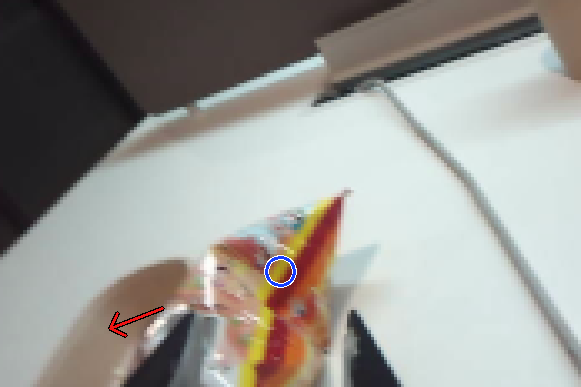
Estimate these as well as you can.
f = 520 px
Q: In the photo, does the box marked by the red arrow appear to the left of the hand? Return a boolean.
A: True
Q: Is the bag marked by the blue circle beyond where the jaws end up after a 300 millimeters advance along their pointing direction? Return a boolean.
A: False
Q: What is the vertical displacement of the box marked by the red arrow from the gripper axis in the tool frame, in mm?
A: Down: 276 millimeters
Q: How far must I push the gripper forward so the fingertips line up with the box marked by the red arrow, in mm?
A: Roughly 202 millimeters
